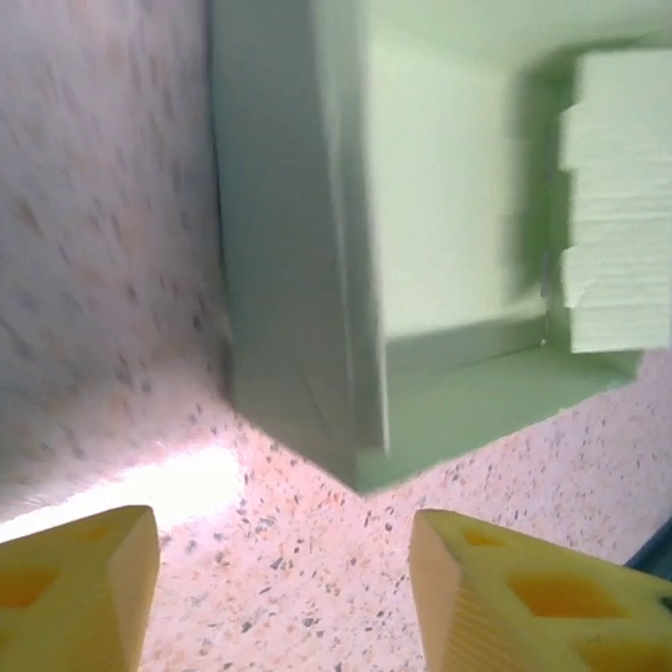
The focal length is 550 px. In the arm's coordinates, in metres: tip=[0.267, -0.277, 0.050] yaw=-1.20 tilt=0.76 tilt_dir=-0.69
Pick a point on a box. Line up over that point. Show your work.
Box: at (412, 171)
Where the gripper would land: (169, 465)
Error right in the picture ≈ 0.081 m
Error up in the picture ≈ 0.074 m
Picture right, in the arm's axes = (cos(yaw), sin(yaw)) = (cos(-1.20), sin(-1.20)) = (0.362, -0.932)
Picture up, in the arm's axes = (-sin(yaw), cos(yaw)) = (0.932, 0.362)
Move = error right × picture right + error up × picture up = 0.081 × (0.362, -0.932) + 0.074 × (0.932, 0.362) = (0.098, -0.049) m
New position = tip + move = (0.267, -0.277) + (0.098, -0.049) = (0.365, -0.326) m
Distance to move = √(0.098² + (-0.049)²) = 0.110 m
Lined up to begin with (within 0.02 m)? 0.110 ≥ 0.02, so no
